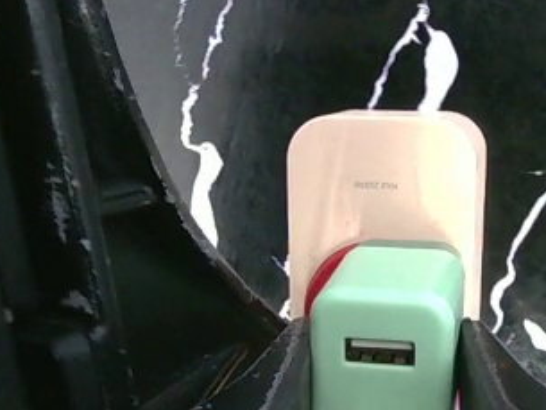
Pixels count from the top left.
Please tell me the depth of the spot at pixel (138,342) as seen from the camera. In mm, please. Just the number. 121
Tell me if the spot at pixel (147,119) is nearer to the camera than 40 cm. yes
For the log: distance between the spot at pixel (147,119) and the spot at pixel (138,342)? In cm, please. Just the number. 10.7
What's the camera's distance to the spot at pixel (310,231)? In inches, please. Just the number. 6.7
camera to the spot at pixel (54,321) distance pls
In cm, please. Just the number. 9.5
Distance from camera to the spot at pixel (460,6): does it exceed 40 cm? no
